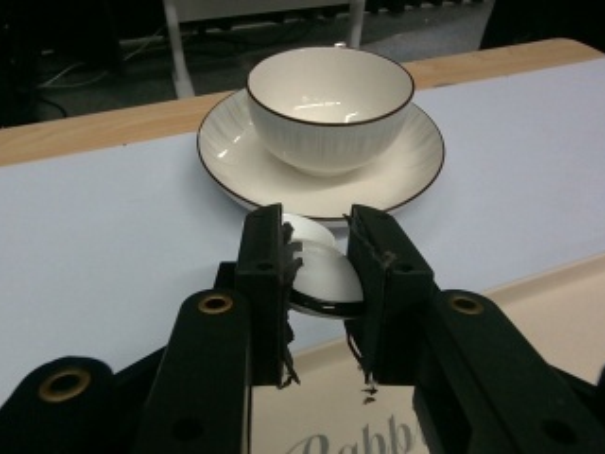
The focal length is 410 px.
[request] From the viewpoint of this shot, is the point at (568, 205) under 170 millimetres away? Reply YES or NO.
[reply] NO
[request] Quick one: depth of the point at (441, 318)? I need it in millimeters.
[reply] 71 millimetres
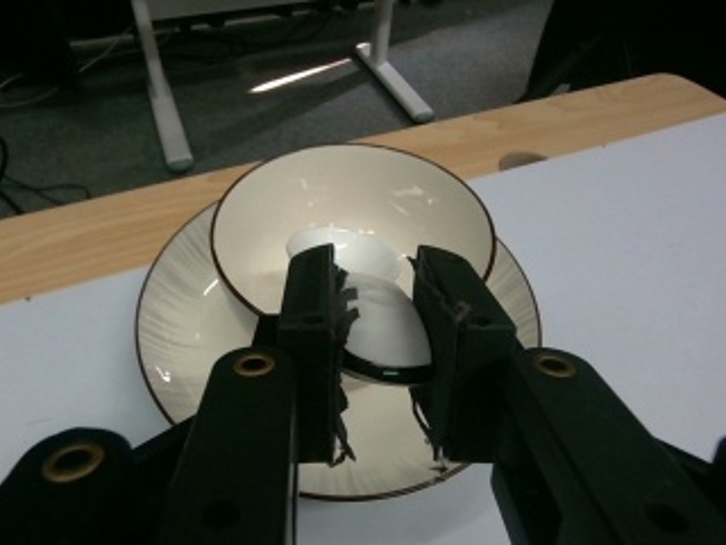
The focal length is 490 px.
[request] From the viewpoint of this shot, is the point at (393, 39) under 4000 millimetres away? Reply YES or NO.
[reply] YES
[request] Quick one: depth of the point at (64, 284)? I need it in millimeters.
[reply] 281 millimetres
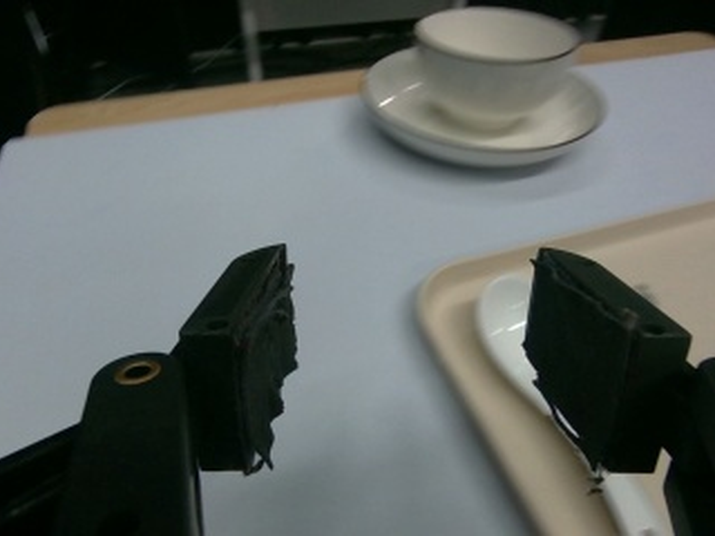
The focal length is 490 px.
[request] From the viewpoint of this shot, is the point at (597, 204) under 100 millimetres away? Reply YES or NO.
[reply] NO
[request] Quick one: depth of the point at (284, 420)? I need it in millimeters.
[reply] 205 millimetres
